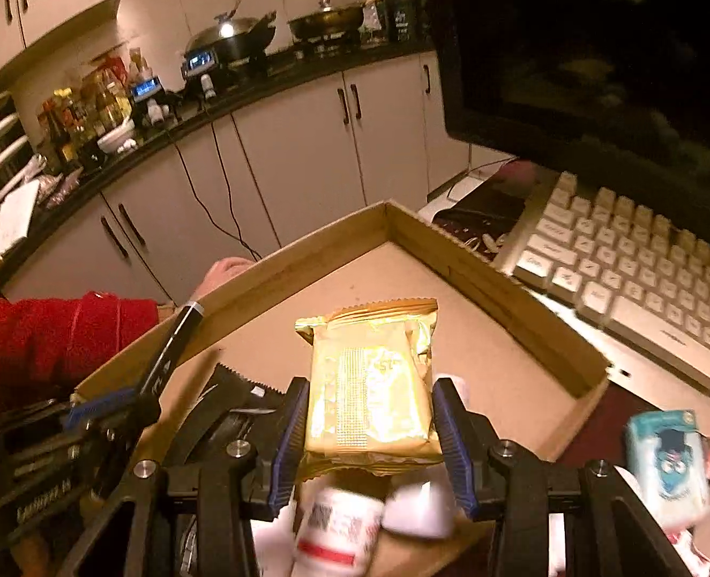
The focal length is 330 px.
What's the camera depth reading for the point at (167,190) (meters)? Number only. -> 0.700
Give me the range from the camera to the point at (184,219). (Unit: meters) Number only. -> 0.769
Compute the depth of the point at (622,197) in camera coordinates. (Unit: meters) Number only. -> 0.200
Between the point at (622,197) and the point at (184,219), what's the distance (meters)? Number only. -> 0.884
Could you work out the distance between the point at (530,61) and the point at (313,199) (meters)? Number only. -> 0.925
